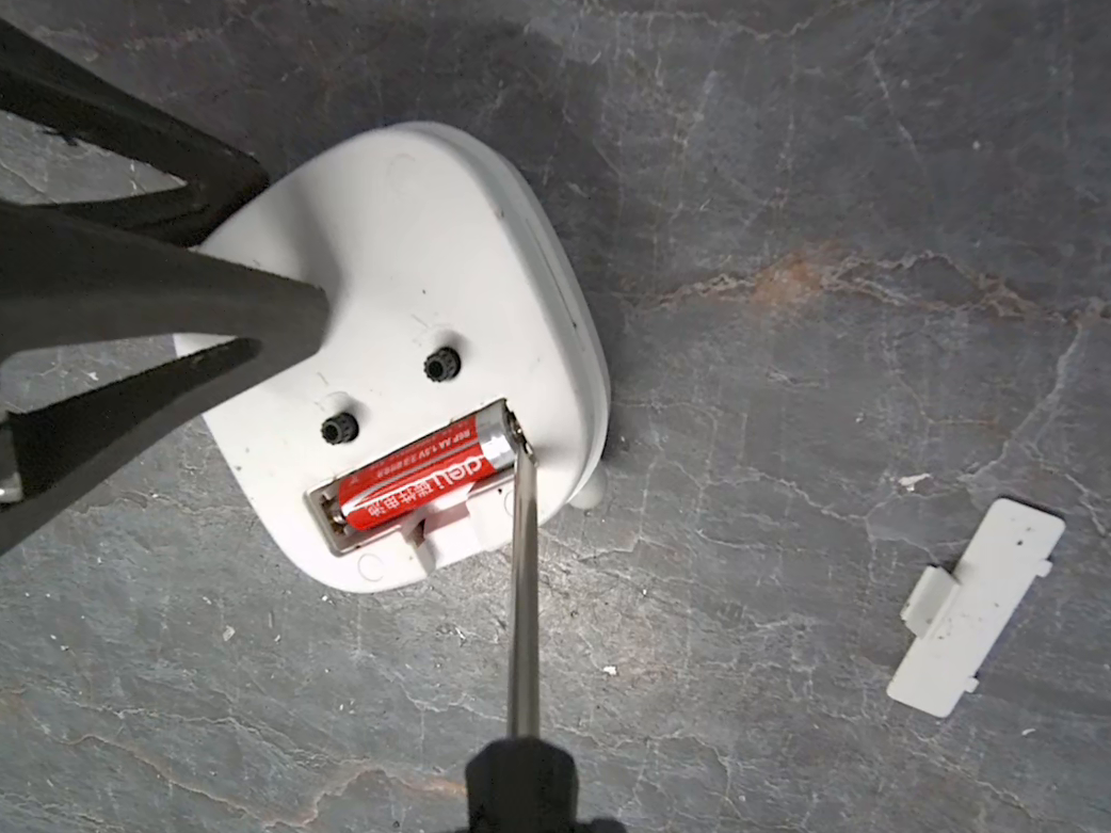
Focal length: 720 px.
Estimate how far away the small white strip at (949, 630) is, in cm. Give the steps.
Physical span ≈ 5.7 cm
Edge pixels: (904, 703), (1027, 506)
Span in the image = √((1027 - 904)² + (703 - 506)²) = 232 px
Depth = focal length × physical span / span in the image = 720 × 5.7 / 232 = 17.7 cm
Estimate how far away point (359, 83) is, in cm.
17.9
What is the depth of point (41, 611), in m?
0.26
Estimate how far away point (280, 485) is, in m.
0.18
